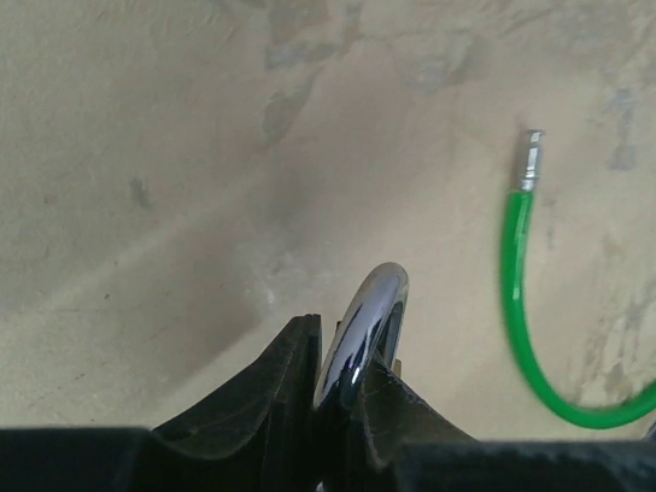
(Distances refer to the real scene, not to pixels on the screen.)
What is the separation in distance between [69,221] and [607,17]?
1.015 feet

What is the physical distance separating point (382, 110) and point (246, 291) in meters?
0.10

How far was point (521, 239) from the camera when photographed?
282 mm

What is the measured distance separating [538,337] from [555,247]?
0.06 m

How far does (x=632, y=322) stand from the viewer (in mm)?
379

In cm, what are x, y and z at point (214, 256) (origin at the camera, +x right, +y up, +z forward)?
(-4.5, -0.4, 20.9)

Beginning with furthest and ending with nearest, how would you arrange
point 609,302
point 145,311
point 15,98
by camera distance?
point 609,302 → point 145,311 → point 15,98

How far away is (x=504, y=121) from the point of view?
27.4 centimetres

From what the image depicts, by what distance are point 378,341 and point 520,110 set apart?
0.21 meters

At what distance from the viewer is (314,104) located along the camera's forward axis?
217mm

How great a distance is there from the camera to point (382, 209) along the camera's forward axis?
24.5 centimetres

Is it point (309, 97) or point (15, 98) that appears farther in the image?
point (309, 97)

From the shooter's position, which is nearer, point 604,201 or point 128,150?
point 128,150

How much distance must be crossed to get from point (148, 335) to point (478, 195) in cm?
17.6

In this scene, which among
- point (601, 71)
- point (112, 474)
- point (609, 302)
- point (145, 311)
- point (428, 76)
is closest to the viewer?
point (112, 474)

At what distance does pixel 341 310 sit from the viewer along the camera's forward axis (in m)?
0.24

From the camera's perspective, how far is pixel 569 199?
314mm

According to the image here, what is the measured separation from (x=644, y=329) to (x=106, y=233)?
1.277ft

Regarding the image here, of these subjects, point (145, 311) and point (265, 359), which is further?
point (145, 311)

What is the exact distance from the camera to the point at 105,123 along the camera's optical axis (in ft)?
0.59

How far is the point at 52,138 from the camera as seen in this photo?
17.4 cm

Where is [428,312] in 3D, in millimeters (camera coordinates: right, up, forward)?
(53, -35, 272)

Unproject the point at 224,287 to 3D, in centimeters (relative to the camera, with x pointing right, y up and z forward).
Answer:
(-4.1, -1.7, 21.4)
